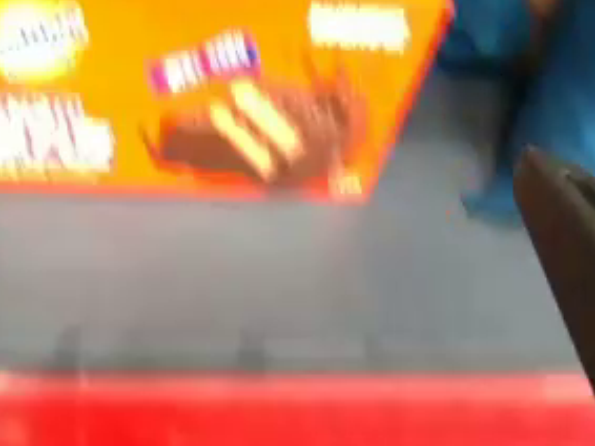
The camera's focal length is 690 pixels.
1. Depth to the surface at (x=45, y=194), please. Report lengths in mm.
That's 277 mm.
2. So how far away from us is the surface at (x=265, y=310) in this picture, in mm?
265 mm.
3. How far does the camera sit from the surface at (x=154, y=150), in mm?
Close to 280 mm.
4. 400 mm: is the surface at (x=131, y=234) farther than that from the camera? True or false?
False
